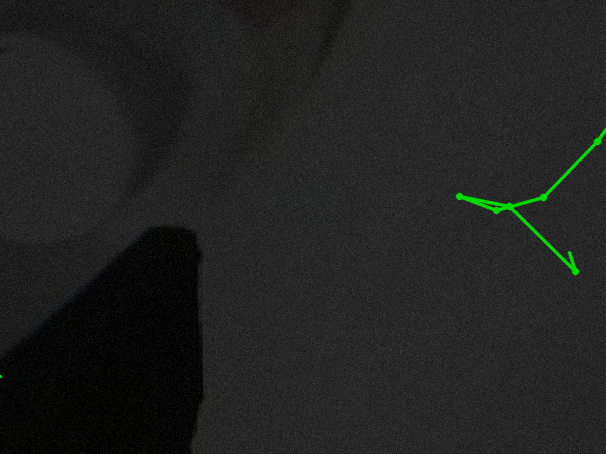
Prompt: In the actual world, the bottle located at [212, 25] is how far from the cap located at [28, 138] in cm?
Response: Around 4.1cm, point to point.

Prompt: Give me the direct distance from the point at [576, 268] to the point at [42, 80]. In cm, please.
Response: Roughly 16.4cm.

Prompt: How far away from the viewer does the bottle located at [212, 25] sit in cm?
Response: Somewhere near 19.5cm.

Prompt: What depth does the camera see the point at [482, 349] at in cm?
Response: It's roughly 29.8cm from the lens.

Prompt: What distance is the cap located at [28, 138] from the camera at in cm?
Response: 17.8cm or so.

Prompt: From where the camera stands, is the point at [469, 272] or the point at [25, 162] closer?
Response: Going with the point at [25, 162].

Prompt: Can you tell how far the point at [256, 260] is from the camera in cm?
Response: 31.2cm.

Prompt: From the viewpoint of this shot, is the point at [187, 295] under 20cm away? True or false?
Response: True.

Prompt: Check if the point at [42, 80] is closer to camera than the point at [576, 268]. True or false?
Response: True.

